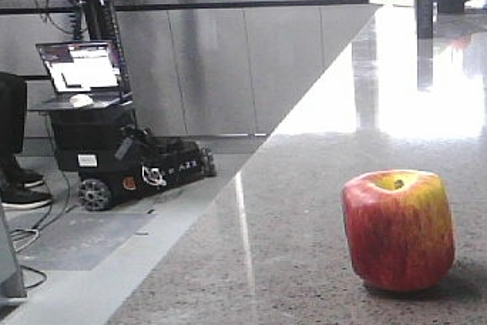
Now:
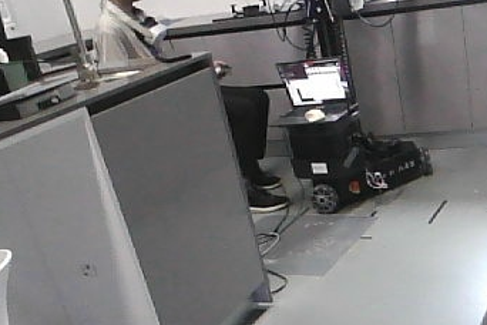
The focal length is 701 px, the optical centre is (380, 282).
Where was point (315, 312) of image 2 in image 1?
[79, 306]
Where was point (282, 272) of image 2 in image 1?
[40, 268]
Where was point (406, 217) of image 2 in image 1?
[187, 214]
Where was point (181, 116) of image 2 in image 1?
out of view
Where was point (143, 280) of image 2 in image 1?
out of view
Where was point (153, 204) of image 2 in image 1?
out of view
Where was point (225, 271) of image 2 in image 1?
out of view
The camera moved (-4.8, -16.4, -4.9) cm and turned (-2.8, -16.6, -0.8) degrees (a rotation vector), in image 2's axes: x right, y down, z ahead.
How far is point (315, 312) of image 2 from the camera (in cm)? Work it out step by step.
Match in image 1: (79, 306)
Lens distortion: small
With the camera's turn undone = (79, 306) rotated by (2.8, 16.6, 0.8) degrees = (298, 268)
Disparity in y = 268 - 312 = -44 px
Pixels from centre = 268 - 282 = -14 px
Depth = (focal length * move down - pixels from centre * move ahead) / disparity = (701 * (-16.4) - (-14) * (-4.9)) / (-44) = (-11496.4 - 68.6) / (-44) = -11565 / (-44) = 262.8 cm
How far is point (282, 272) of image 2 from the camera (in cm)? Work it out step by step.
Match in image 1: (40, 268)
Lens distortion: small
With the camera's turn undone = (40, 268) rotated by (2.8, 16.6, 0.8) degrees = (266, 233)
Disparity in y = 233 - 272 = -39 px
Pixels from centre = 233 - 282 = -49 px
Depth = (focal length * move down - pixels from centre * move ahead) / disparity = (701 * (-16.4) - (-49) * (-4.9)) / (-39) = (-11496.4 - 240.1) / (-39) = -11736.5 / (-39) = 300.9 cm
